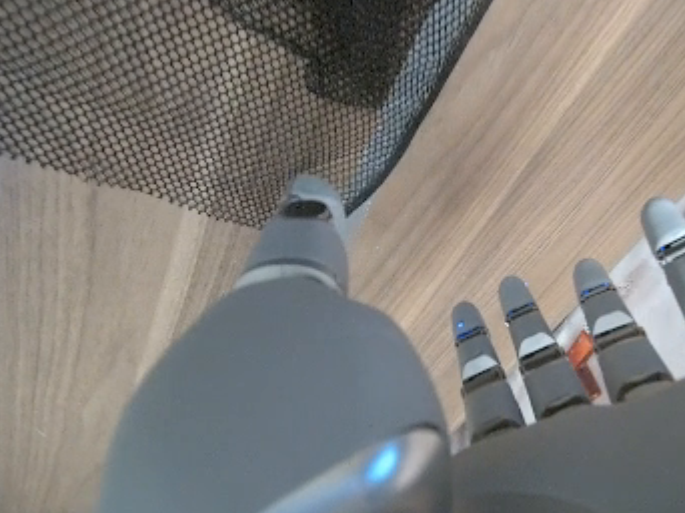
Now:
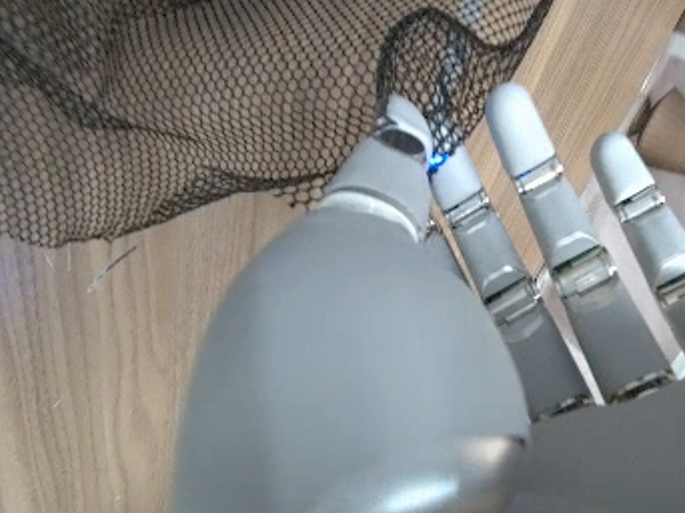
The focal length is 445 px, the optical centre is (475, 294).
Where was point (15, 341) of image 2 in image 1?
out of view
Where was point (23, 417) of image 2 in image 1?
out of view
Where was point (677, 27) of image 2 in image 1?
out of view
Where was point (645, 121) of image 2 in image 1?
out of view
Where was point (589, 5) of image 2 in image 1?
out of view
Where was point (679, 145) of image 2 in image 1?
out of view
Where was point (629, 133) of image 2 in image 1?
out of view
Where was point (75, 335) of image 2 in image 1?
out of view
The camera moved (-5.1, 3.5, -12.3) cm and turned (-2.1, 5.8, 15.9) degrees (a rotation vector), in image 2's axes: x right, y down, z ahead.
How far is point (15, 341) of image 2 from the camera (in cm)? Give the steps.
Match in image 1: out of view, so can't triangulate
Depth ≈ 26.2 cm
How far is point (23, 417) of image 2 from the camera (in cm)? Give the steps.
Match in image 1: out of view, so can't triangulate
Depth ≈ 29.3 cm
